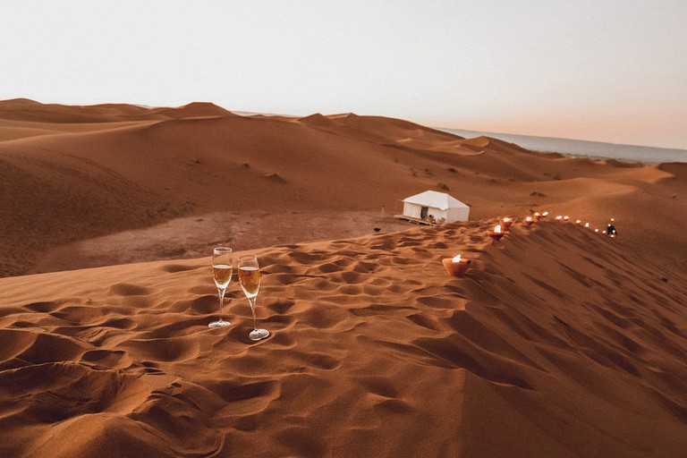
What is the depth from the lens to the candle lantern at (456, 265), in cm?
374.0
